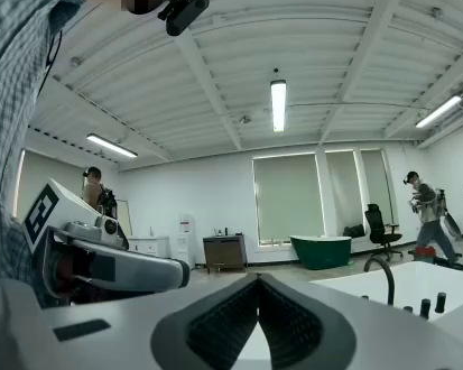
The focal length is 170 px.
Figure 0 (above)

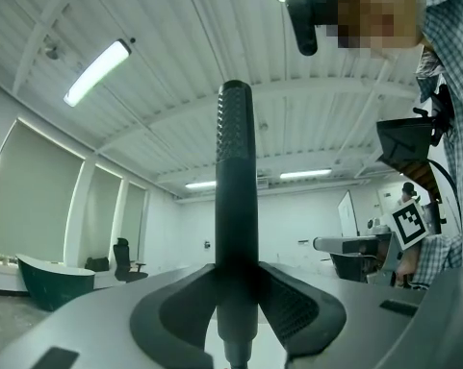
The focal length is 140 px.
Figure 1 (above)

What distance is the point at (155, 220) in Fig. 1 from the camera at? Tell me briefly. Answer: It's roughly 3.99 meters from the lens.
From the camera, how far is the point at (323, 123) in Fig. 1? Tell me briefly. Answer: Its depth is about 2.18 meters.
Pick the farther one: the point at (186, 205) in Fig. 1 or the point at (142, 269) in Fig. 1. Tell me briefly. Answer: The more distant is the point at (186, 205) in Fig. 1.
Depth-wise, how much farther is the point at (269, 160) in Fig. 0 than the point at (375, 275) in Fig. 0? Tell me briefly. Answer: The point at (269, 160) in Fig. 0 sits 3.18 meters further back.
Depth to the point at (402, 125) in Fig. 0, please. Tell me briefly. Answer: That's 2.42 meters.
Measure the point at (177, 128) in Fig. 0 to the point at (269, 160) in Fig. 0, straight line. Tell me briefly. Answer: 2.25 meters or so.
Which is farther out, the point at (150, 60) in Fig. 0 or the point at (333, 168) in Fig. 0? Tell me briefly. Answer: The point at (333, 168) in Fig. 0 is deeper.
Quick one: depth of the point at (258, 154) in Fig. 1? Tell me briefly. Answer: It's 3.14 meters away.
